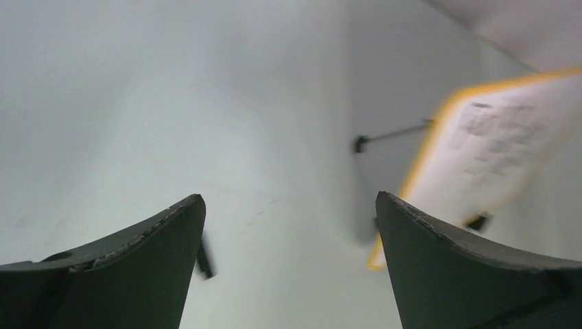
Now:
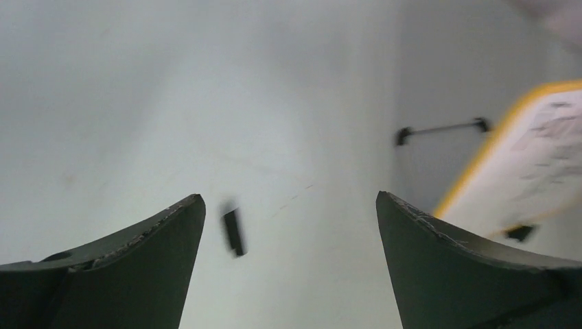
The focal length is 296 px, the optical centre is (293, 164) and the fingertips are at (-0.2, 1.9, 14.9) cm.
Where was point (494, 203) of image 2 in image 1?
[447, 198]
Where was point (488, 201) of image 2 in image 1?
[441, 198]
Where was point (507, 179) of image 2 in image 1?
[454, 174]
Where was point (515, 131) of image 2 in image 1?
[447, 131]
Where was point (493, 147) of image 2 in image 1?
[431, 146]
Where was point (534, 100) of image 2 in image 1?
[455, 102]
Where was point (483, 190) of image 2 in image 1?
[435, 187]
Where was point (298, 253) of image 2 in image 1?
[268, 268]
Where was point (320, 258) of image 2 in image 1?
[291, 271]
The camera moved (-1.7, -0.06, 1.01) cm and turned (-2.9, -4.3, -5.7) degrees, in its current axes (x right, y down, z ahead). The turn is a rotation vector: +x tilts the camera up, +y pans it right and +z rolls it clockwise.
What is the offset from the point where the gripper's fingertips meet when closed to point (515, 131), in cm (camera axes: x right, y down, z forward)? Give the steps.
Match in image 1: (447, 131)
Lens distortion: small
Without the rotation = (447, 131) rotated by (2.9, 4.3, 5.7) degrees = (481, 131)
Parallax in x = 481 - 515 = -34 px
Pixels from centre = 481 - 293 = 188 px
Depth = (focal length * move right - pixels from centre * move ahead) / parallax = (296 * (-1.7) - 188 * 1.01) / (-34) = (-503.2 - 189.88) / (-34) = -693.08 / (-34) = 20.4 cm
Right of the camera: about 15.5 cm
Down from the camera: about -2.3 cm
From the fingertips = (right, down, depth) - fingertips = (15.5, -2.3, 20.4) - (-0.2, 1.9, 14.9) = (15.7, -4.2, 5.5) cm
Between the fingers? no
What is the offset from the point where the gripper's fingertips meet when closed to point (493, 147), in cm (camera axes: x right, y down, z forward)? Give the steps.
Match in image 1: (431, 146)
Lens distortion: small
Without the rotation = (431, 146) rotated by (2.9, 4.3, 5.7) degrees = (461, 145)
Parallax in x = 461 - 493 = -32 px
Pixels from centre = 461 - 293 = 168 px
Depth = (focal length * move right - pixels from centre * move ahead) / parallax = (296 * (-1.7) - 168 * 1.01) / (-32) = (-503.2 - 169.68) / (-32) = -672.88 / (-32) = 21.0 cm
Right of the camera: about 14.4 cm
Down from the camera: about -1.3 cm
From the fingertips = (right, down, depth) - fingertips = (14.4, -1.3, 21.0) - (-0.2, 1.9, 14.9) = (14.6, -3.2, 6.1) cm
Between the fingers? no
